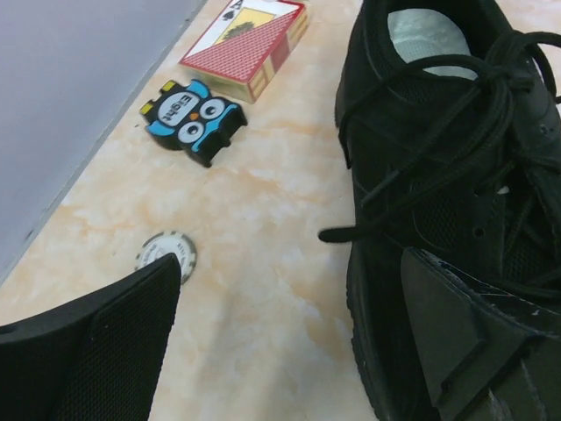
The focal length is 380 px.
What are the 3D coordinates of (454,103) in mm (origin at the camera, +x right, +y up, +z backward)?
(57, 35, -122)

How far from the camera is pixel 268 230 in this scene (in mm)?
239

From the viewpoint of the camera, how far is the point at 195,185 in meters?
0.266

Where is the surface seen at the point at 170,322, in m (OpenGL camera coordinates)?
(-0.038, -0.039, -0.133)

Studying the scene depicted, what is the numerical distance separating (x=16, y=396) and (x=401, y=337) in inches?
4.87

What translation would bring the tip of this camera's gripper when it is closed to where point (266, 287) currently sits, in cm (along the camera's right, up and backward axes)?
(-1.4, -2.5, -7.3)

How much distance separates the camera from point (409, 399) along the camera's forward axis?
0.140 m

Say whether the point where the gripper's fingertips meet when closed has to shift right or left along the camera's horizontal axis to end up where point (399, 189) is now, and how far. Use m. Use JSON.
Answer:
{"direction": "right", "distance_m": 0.037}

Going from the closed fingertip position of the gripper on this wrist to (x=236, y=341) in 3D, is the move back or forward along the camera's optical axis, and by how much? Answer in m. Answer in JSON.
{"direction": "forward", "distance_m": 0.062}

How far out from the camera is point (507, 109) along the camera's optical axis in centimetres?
11.7

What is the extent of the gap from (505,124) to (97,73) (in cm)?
33.6

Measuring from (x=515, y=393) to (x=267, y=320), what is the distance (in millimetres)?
153

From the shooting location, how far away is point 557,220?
125 millimetres

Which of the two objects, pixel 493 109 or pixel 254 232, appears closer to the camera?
pixel 493 109

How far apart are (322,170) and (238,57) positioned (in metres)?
0.113

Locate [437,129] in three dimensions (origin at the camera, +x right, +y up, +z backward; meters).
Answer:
(0.052, 0.027, -0.123)

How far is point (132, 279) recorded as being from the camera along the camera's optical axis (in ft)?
0.352

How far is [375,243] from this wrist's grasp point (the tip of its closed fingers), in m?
0.033

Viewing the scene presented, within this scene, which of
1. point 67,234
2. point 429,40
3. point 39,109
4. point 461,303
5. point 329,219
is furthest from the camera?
point 39,109

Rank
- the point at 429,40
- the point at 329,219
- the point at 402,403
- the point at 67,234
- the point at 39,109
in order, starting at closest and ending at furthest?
the point at 402,403, the point at 429,40, the point at 329,219, the point at 67,234, the point at 39,109

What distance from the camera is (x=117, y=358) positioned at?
0.095 meters

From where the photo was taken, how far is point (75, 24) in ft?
1.027

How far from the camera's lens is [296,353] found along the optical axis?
202mm

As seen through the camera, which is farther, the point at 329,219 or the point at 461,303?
the point at 329,219

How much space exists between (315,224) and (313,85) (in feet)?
0.384

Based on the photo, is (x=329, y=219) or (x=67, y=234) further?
(x=67, y=234)
